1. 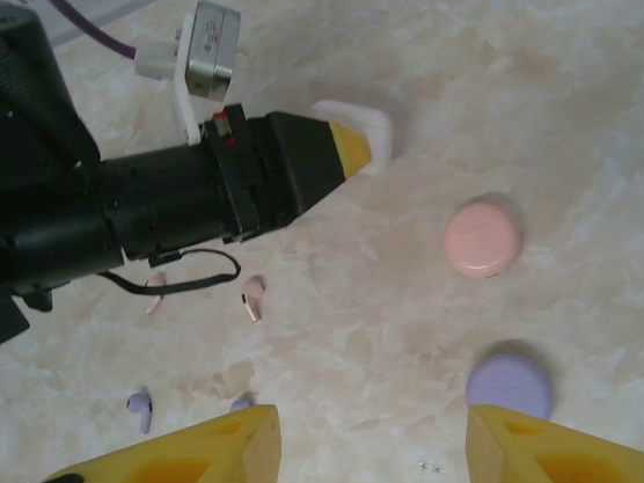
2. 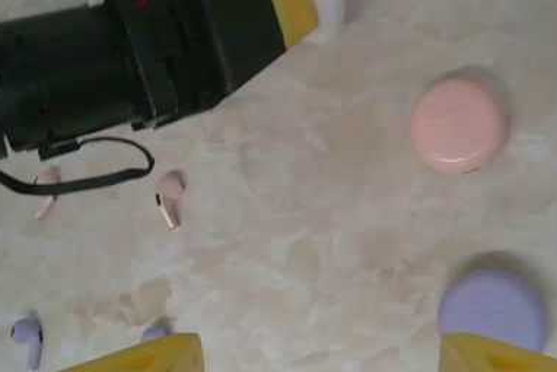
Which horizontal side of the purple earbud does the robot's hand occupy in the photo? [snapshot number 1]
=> Right
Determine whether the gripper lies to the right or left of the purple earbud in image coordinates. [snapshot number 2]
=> Right
